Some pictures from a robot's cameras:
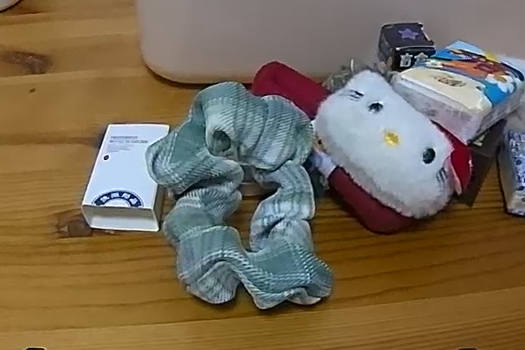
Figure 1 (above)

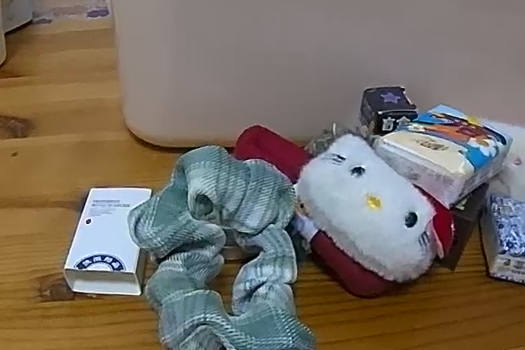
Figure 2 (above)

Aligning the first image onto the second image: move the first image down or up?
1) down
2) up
1)
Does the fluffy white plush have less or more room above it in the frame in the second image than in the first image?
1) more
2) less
1)
